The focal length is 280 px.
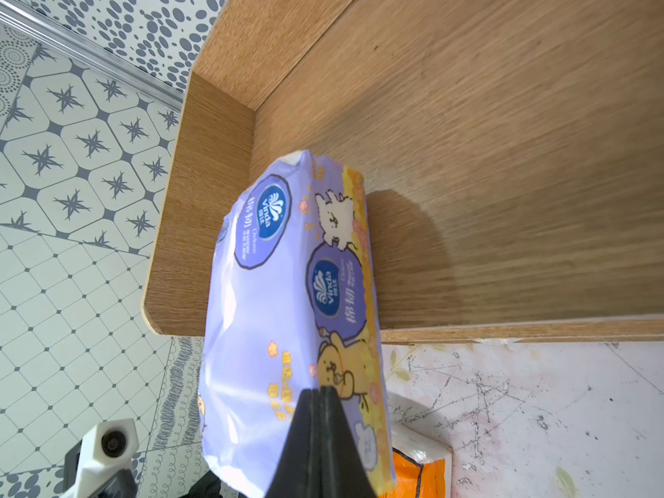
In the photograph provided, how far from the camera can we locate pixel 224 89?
306 mm

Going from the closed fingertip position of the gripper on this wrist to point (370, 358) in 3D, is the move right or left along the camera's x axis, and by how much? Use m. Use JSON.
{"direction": "right", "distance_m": 0.021}

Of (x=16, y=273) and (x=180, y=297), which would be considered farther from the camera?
(x=16, y=273)

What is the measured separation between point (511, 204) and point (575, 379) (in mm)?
336

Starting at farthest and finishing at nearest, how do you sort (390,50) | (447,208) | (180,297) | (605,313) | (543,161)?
1. (180,297)
2. (390,50)
3. (447,208)
4. (543,161)
5. (605,313)

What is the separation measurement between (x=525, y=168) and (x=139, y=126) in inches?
27.37

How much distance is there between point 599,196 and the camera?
0.10m

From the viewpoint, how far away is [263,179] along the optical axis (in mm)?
137

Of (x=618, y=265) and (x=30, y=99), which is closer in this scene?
(x=618, y=265)

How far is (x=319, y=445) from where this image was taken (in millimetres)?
71

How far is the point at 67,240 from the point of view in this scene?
0.47 m

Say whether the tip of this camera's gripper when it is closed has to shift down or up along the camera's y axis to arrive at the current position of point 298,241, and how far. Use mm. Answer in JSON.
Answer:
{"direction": "up", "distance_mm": 52}

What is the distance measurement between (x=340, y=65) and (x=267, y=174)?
14.2cm

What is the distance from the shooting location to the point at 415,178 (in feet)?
0.50

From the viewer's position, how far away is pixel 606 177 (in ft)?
0.32

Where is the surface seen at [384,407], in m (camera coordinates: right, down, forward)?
(0.021, 0.061, 0.117)

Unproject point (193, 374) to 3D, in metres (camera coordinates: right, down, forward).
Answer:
(-0.316, 0.263, 0.615)

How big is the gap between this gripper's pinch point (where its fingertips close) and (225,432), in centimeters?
4.4

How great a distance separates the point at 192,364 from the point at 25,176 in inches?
17.66

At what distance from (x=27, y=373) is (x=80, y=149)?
37.3 centimetres

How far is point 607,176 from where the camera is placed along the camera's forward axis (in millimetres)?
99

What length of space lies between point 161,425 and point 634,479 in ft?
2.36

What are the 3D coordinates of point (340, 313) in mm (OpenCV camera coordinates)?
(3, 24, 112)

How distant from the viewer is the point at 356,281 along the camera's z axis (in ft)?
0.40

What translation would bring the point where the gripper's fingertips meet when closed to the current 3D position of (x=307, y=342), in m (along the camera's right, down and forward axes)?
(-0.003, -0.018, 0.001)

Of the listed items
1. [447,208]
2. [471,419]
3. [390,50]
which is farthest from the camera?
[471,419]

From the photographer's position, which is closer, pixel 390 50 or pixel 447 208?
pixel 447 208
